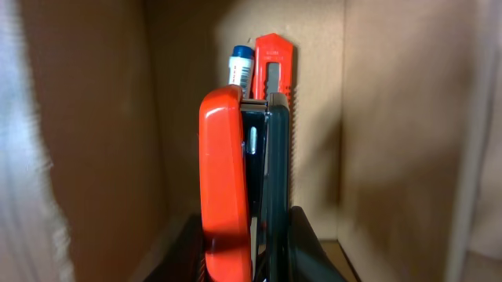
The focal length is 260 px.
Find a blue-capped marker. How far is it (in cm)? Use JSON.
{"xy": [241, 62], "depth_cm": 16.3}
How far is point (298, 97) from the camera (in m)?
0.174
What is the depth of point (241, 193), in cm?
7.3
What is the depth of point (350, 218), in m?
0.175
